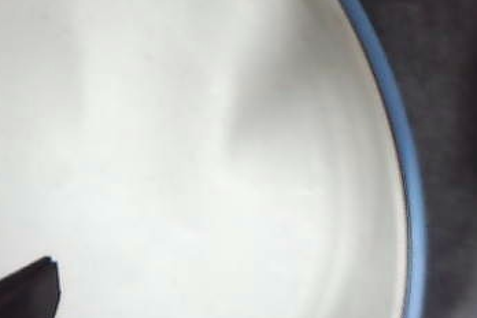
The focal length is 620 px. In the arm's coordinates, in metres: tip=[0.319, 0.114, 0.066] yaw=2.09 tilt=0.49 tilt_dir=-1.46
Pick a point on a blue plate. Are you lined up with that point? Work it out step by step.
Blue plate: at (391, 130)
Spot straight below the gripper: (347, 226)
Gap right in the picture ≈ 0.011 m
Gap up in the picture ≈ 0.025 m
Picture right, in the arm's axes = (cos(yaw), sin(yaw)) = (cos(2.09), sin(2.09)) = (-0.496, 0.868)
Picture up, in the arm's axes = (-sin(yaw), cos(yaw)) = (-0.868, -0.496)
Move = gap right · picture right + gap up · picture up = 0.011 · (-0.496, 0.868) + 0.025 · (-0.868, -0.496) = (-0.027, -0.003) m
Goal = tip + move = (0.319, 0.114) + (-0.027, -0.003) = (0.292, 0.111) m
Distance to move = √((-0.027)² + (-0.003)²) = 0.027 m
Lined up (within 0.02 m)? 0.027 ≥ 0.02, so no
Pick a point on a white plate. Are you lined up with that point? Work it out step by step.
White plate: at (110, 73)
Spot straight below the gripper: (347, 226)
Gap right in the picture ≈ -0.073 m
Gap up in the picture ≈ 0.034 m
Picture right, in the arm's axes = (cos(yaw), sin(yaw)) = (cos(2.09), sin(2.09)) = (-0.496, 0.868)
Picture up, in the arm's axes = (-sin(yaw), cos(yaw)) = (-0.868, -0.496)
Move = gap right · picture right + gap up · picture up = -0.073 · (-0.496, 0.868) + 0.034 · (-0.868, -0.496) = (0.007, -0.080) m
Goal = tip + move = (0.319, 0.114) + (0.007, -0.080) = (0.326, 0.034) m
Distance to move = √(0.007² + (-0.080)²) = 0.080 m
Lined up (within 0.02 m)? 0.080 ≥ 0.02, so no
